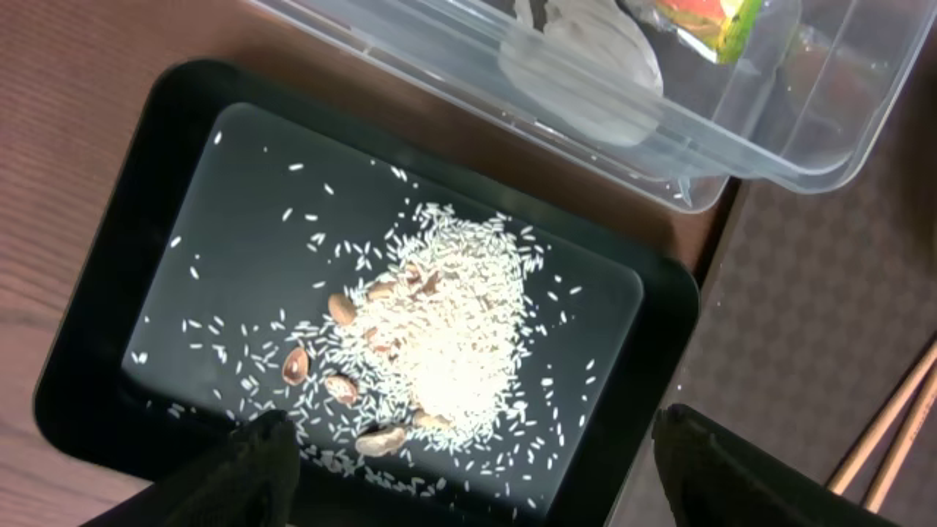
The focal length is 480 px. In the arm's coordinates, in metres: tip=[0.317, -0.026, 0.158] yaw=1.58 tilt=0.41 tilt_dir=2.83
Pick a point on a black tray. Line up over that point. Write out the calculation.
Black tray: pixel (106, 422)
Spot straight below the gripper: (427, 305)
Offset right in the picture ~ -0.161 m
Offset up in the picture ~ -0.057 m
Picture right, in the arm's axes = (cos(yaw), sin(yaw)) = (cos(1.58), sin(1.58)) = (-0.009, 1.000)
Picture up, in the arm's axes = (-sin(yaw), cos(yaw)) = (-1.000, -0.009)
Move = offset right * picture right + offset up * picture up = -0.161 * (-0.009, 1.000) + (-0.057) * (-1.000, -0.009) = (0.058, -0.160) m
Goal = tip + move = (0.317, -0.026) + (0.058, -0.160) = (0.375, -0.186) m
Length of the move = sqrt(0.058**2 + (-0.160)**2) = 0.170 m
Lined up before moving (within 0.02 m)? 0.170 >= 0.02, so no
